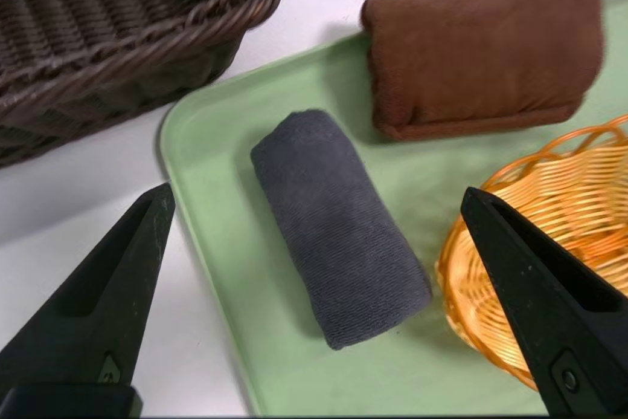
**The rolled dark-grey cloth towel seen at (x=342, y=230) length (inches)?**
4.5

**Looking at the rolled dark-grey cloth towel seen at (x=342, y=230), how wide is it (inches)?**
2.1

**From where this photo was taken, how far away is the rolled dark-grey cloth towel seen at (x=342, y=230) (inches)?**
7.3

